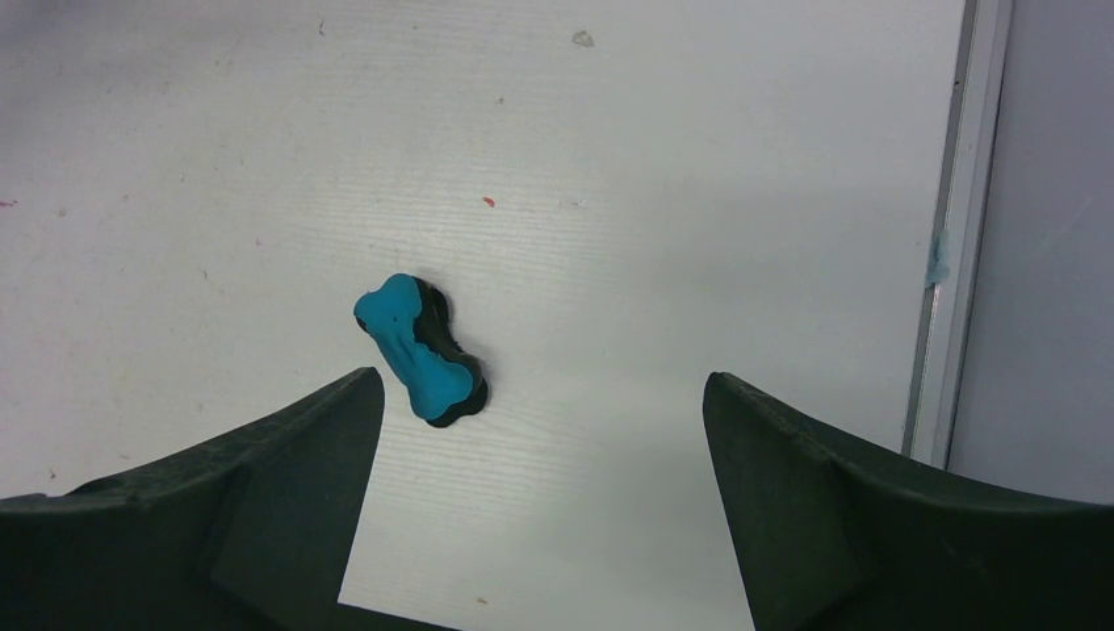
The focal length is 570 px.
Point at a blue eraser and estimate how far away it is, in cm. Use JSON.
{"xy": [419, 349], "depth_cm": 28.0}
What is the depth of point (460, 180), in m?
0.304
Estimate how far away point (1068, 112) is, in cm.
24.0
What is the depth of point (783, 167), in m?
0.281
